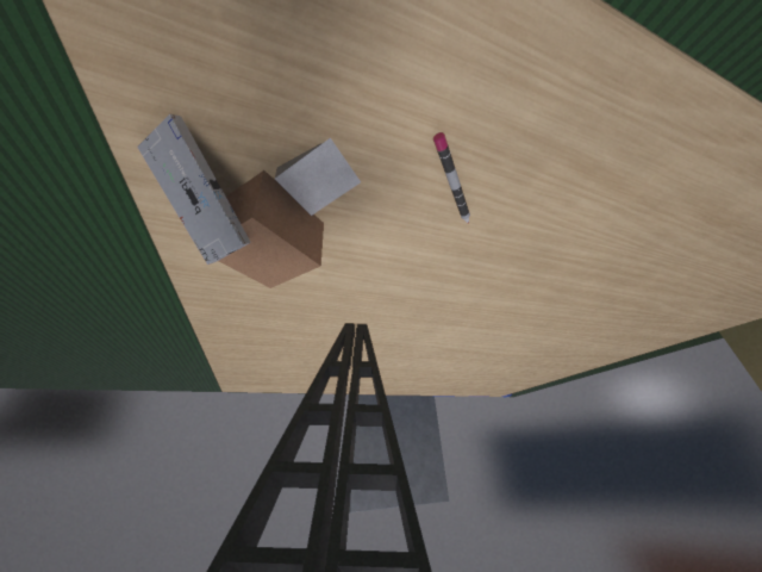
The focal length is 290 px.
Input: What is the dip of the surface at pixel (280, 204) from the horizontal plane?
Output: 90°
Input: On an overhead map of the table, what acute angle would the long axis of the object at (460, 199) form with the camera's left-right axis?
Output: 64°
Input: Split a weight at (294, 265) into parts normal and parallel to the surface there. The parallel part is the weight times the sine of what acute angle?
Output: 0°
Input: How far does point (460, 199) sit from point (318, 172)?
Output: 5.7 in
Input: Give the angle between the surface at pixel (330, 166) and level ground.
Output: 15°
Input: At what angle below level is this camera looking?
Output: 31°
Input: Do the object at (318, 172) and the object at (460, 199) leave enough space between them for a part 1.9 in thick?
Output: yes
